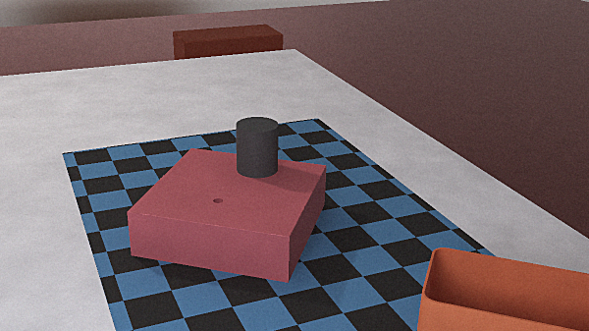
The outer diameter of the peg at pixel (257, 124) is 48 millimetres.
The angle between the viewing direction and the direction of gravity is 65°.
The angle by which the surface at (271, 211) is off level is 0°.
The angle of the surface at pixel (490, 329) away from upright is 0°.
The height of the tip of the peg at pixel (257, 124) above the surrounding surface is 56 millimetres.
